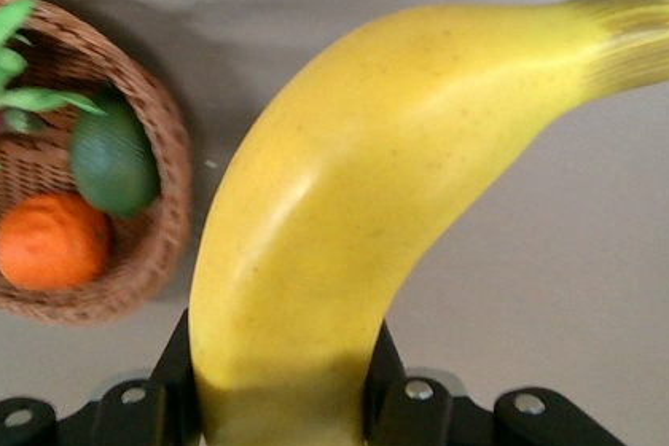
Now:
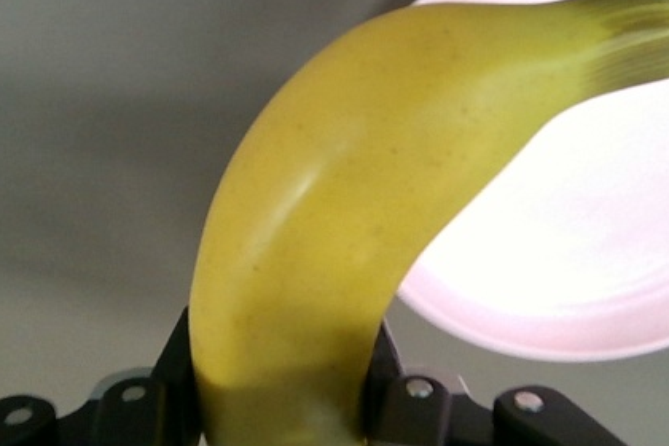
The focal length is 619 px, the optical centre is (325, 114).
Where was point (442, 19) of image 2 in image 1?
moved
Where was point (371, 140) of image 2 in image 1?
moved
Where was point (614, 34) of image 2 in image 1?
moved
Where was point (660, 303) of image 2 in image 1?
out of view
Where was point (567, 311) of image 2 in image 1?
out of view
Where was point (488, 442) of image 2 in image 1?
on the gripper
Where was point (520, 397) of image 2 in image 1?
on the gripper
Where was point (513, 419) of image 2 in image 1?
on the gripper
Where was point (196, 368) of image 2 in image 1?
on the gripper
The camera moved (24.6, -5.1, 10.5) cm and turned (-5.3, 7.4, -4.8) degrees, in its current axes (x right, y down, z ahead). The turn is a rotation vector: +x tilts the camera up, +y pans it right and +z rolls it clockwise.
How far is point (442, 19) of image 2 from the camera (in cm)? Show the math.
Match in image 1: it moved, so can't triangulate
Estimated depth ≈ 10.9 cm
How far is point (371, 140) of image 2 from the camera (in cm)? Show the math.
Match in image 1: it moved, so can't triangulate
Estimated depth ≈ 10.1 cm
